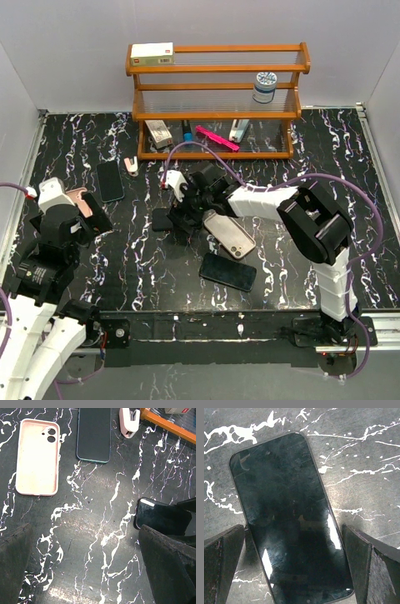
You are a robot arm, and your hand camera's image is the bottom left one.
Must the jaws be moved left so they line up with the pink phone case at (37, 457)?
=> Yes
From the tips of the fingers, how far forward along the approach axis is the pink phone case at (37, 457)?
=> 21.1cm
